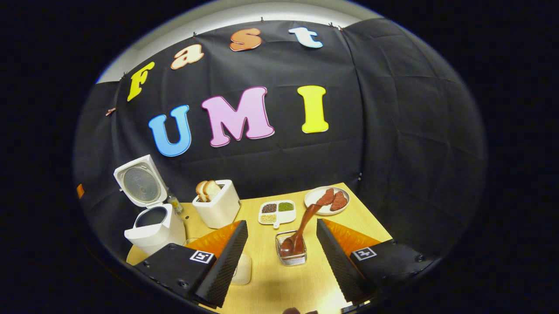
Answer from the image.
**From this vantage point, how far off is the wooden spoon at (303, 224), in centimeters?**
Estimated at 32.1 cm.

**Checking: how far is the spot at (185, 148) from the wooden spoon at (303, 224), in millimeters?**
761 mm or so.

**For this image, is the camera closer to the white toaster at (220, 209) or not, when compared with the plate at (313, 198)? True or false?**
true

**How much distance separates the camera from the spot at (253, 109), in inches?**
Around 26.8 in.

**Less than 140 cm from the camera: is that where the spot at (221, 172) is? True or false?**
true

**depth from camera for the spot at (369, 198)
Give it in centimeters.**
It's about 81.4 cm away.

